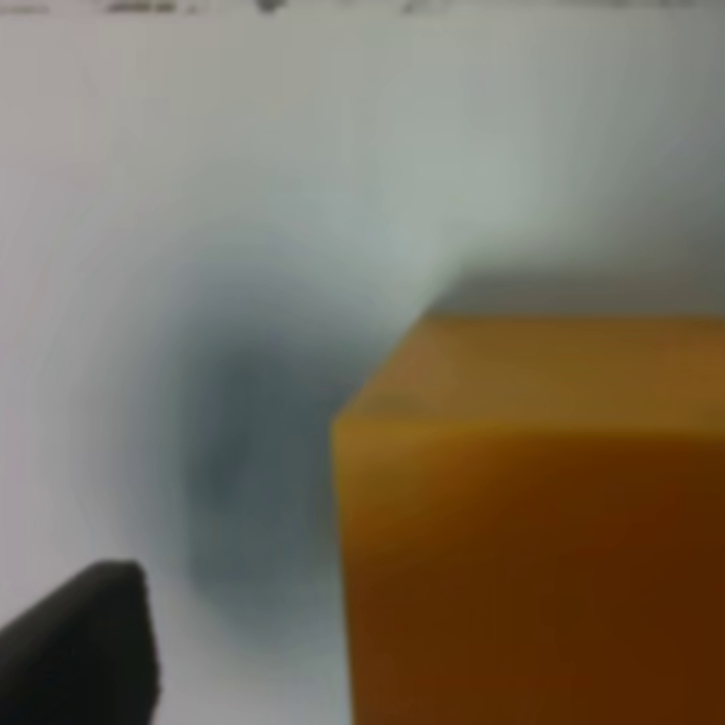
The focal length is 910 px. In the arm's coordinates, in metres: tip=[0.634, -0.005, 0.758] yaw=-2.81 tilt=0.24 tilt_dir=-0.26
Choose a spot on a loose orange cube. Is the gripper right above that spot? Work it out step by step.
Loose orange cube: at (558, 512)
Spot straight below the gripper: (492, 601)
Error right in the image ≈ 0.010 m
Error up in the image ≈ 0.024 m
Image right, in the arm's axes = (cos(yaw), sin(yaw)) = (cos(-2.81), sin(-2.81)) = (-0.946, -0.326)
Image up, in the arm's axes = (-sin(yaw), cos(yaw)) = (0.326, -0.946)
Move = error right × image right + error up × image up = 0.010 × (-0.946, -0.326) + 0.024 × (0.326, -0.946) = (-0.002, -0.026) m
New position = tip + move = (0.634, -0.005) + (-0.002, -0.026) = (0.632, -0.031) m
Length of the move = √((-0.002)² + (-0.026)²) = 0.026 m
Lined up (within 0.02 m)? 0.026 ≥ 0.02, so no
